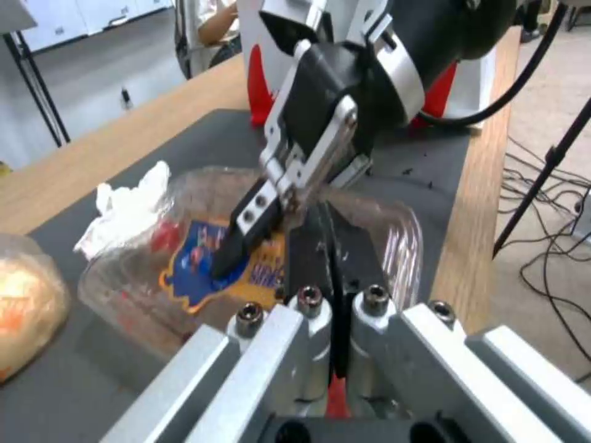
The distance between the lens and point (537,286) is 41.5 in.
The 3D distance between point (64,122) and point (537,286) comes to 121.8 in.
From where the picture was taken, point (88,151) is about 18.8 in away.
